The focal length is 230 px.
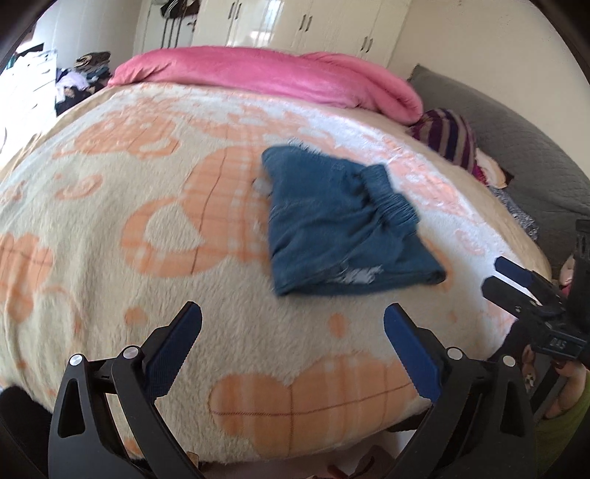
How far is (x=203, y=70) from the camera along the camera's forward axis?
0.579 meters

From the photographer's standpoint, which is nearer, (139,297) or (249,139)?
(139,297)

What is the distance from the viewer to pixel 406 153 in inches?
21.30

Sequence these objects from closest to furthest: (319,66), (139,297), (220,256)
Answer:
(139,297)
(220,256)
(319,66)

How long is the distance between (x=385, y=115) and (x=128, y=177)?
4.513 ft

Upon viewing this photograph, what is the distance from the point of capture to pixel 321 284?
169 millimetres

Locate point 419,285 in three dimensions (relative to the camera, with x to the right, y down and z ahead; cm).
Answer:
(13.3, 4.5, 21.0)

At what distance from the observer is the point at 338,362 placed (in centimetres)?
14.3

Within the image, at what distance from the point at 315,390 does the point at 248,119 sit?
18.25 inches

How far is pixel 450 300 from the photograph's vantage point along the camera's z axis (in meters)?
0.208

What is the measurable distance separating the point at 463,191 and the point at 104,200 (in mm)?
848

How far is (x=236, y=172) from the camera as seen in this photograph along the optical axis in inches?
10.31

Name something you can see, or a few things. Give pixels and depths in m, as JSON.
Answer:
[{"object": "pants", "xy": [339, 224], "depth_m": 0.164}, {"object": "fuzzy cream blanket", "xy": [148, 236], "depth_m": 0.163}]

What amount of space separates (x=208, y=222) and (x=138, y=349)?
14.4 centimetres

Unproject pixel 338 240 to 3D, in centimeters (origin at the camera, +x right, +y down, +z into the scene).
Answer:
(3.1, -0.1, 15.2)

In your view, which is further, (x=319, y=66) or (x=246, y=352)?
(x=319, y=66)

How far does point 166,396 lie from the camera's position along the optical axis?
0.098m

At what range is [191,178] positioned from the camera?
9.13 inches
